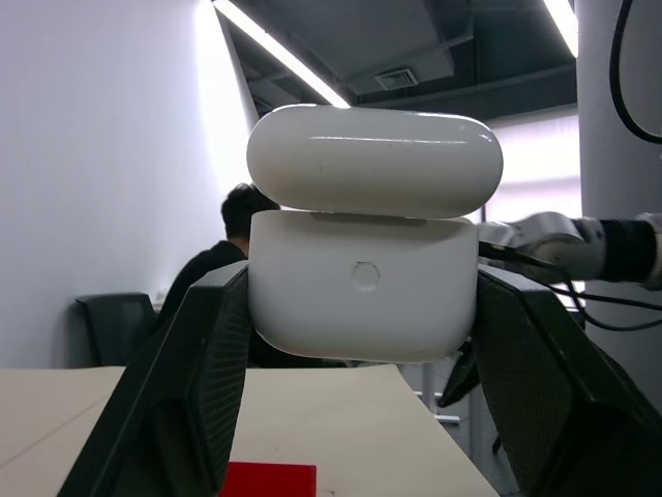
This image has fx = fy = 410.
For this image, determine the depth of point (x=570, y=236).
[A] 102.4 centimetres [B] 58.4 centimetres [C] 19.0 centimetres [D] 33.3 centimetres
D
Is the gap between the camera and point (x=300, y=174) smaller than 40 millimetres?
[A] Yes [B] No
B
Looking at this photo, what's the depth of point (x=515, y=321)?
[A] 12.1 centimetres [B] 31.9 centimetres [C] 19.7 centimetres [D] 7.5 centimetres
D
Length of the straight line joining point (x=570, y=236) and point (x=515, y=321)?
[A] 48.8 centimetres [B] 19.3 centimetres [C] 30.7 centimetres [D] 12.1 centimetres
C
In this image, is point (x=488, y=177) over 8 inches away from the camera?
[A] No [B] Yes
A
